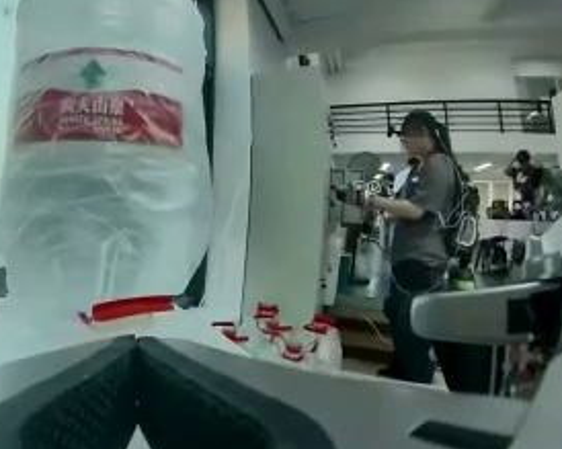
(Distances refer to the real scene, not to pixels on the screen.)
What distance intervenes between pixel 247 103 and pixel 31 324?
1.83 m

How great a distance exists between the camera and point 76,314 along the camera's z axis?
0.27 metres

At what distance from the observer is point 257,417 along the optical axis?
0.07m

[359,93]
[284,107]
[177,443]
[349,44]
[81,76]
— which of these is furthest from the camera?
[359,93]

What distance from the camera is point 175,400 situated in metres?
0.09

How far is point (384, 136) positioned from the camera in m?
6.88

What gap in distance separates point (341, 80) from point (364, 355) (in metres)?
5.90

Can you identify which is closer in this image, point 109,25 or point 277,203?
point 109,25

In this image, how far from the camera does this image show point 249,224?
191.6 cm

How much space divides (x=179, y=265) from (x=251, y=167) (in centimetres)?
159.9

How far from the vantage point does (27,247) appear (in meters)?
0.23

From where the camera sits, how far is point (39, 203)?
0.23m

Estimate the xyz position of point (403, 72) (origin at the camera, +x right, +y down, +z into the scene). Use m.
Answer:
(2.702, -2.946, 6.415)

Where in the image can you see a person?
(425, 240)

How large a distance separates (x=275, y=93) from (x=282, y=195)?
616 millimetres

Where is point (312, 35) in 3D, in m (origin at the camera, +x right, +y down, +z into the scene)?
(0.435, -1.791, 2.891)

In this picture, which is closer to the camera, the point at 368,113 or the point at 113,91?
the point at 113,91

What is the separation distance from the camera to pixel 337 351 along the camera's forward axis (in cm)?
160.1
